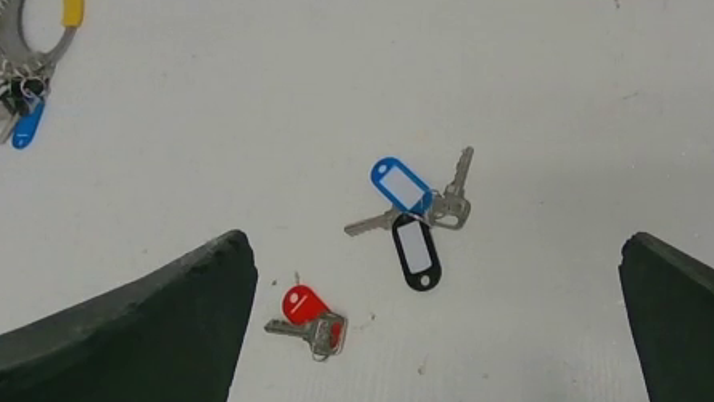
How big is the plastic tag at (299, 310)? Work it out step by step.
Physical span ≈ 2.3 cm
Edges: (289, 321), (316, 294)
Span in pixels = √((316 − 289)² + (321 − 294)²) = 38 px
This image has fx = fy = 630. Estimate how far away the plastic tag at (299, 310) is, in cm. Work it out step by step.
Distance from the camera = focal length × physical span ÷ span in pixels = 630 × 2.3 ÷ 38 = 38.1 cm
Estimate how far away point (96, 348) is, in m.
0.082
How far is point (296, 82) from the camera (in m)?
0.443
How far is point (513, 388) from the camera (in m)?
0.321
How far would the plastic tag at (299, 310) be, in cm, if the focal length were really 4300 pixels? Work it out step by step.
Distance from the camera = focal length × physical span ÷ span in pixels = 4300 × 2.3 ÷ 38 = 260.3 cm
